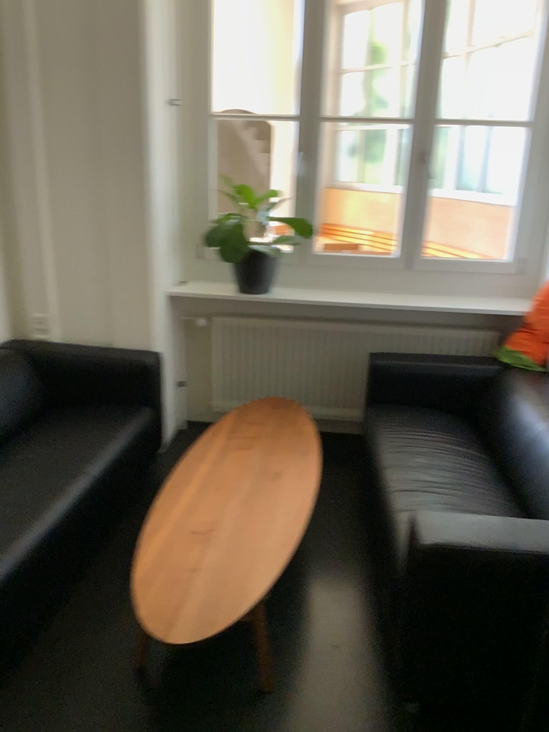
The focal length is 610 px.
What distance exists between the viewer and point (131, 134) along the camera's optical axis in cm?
294

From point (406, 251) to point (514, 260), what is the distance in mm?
601

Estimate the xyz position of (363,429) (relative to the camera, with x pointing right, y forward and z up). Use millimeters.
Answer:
(444, 3025, -351)

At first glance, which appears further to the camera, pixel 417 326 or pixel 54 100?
pixel 417 326

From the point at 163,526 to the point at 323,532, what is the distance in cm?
94

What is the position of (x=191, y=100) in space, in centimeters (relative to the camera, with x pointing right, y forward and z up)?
(-47, 348, 147)

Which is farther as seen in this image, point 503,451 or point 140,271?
point 140,271

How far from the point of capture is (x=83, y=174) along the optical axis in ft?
9.97

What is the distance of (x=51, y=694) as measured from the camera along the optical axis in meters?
1.89

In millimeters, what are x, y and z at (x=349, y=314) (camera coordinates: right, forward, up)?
(420, 3402, 242)

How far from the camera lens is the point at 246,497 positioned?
7.50ft

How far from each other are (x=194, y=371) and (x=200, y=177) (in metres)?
1.17

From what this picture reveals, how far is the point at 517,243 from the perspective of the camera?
3.41 meters

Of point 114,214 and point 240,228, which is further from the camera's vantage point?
point 240,228

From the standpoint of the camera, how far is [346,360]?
11.6 ft

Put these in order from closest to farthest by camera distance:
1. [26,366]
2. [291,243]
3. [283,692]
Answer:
[283,692] → [26,366] → [291,243]

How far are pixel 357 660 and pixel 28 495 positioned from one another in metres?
1.28

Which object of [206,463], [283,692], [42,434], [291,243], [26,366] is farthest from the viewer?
[291,243]

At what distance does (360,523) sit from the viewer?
2.79 m

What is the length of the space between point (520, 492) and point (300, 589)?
0.93 m

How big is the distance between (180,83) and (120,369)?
166 centimetres

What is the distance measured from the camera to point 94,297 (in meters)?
3.23

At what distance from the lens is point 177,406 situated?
381 cm
